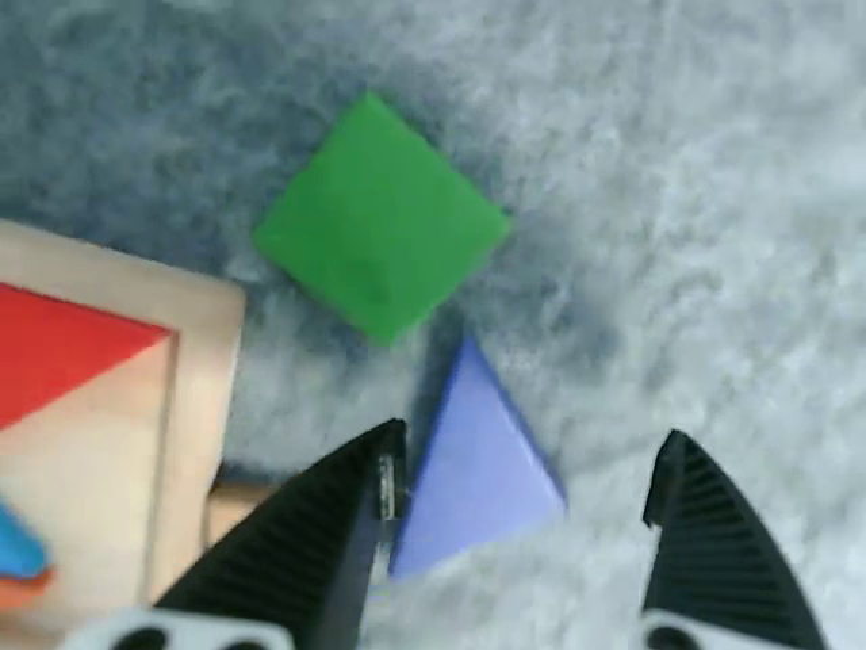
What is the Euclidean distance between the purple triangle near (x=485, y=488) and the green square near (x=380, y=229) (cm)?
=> 6.5cm
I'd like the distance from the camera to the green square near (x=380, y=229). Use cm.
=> 11.2cm
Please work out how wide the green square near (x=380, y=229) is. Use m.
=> 0.035m
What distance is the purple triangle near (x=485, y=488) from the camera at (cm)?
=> 13.9cm
